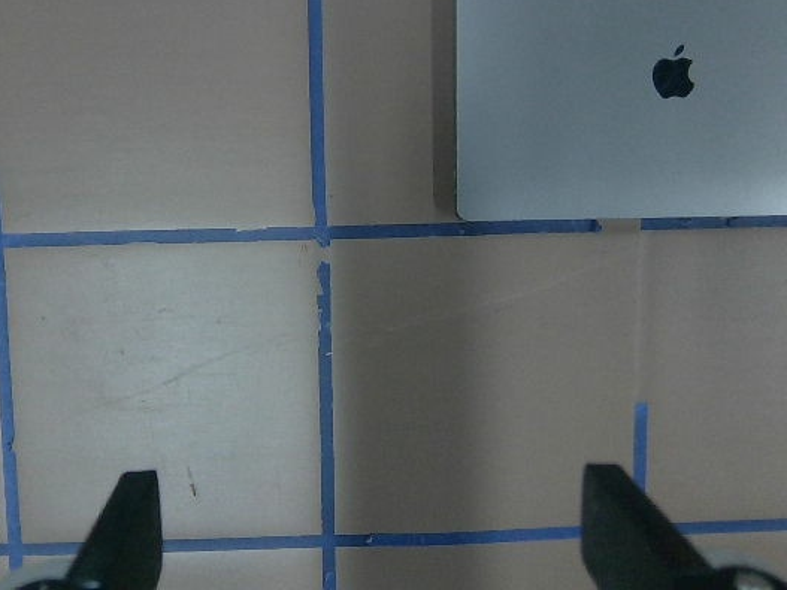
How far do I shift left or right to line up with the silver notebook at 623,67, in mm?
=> 209 mm right to line up with the silver notebook at 623,67.
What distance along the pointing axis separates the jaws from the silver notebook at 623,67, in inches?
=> About 13.7 in, forward only.
